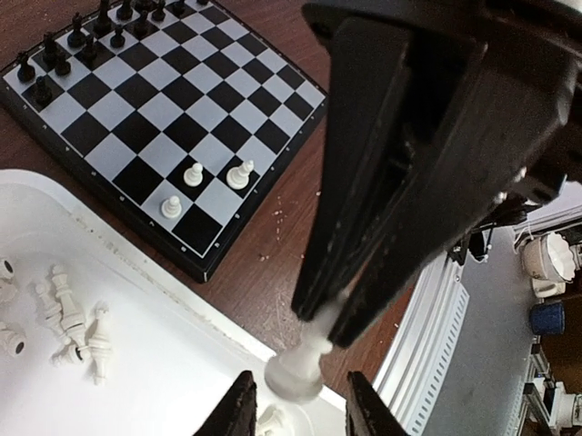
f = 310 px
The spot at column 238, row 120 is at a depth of 284 mm.
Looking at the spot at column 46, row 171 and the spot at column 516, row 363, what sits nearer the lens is the spot at column 46, row 171.
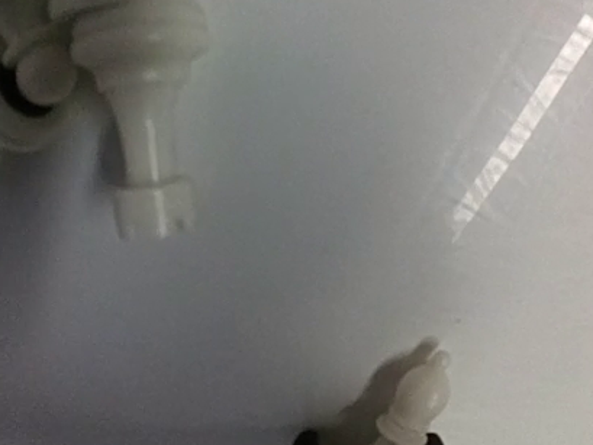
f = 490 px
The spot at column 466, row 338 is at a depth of 82 mm.
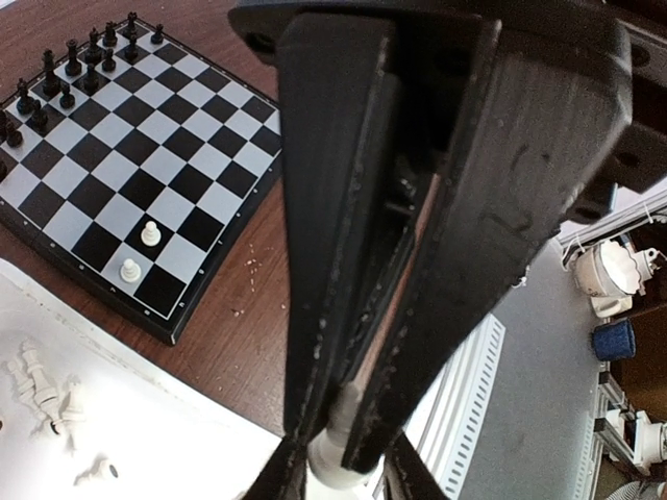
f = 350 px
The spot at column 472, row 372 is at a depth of 399 mm.
